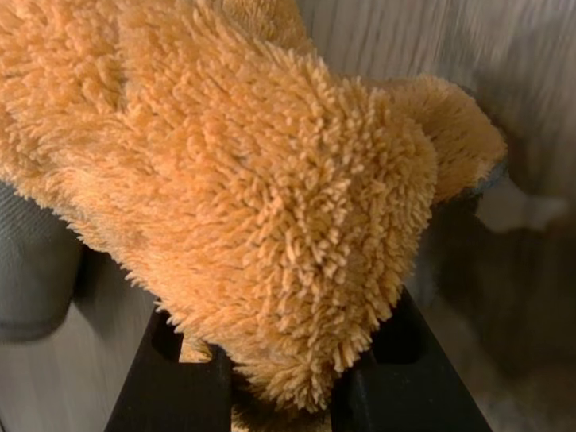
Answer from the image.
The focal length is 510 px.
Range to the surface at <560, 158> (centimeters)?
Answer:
The surface at <560, 158> sits about 14.6 centimetres away.
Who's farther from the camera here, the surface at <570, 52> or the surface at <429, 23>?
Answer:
Farther: the surface at <429, 23>
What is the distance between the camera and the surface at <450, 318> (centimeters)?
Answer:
The depth is 18.3 centimetres.
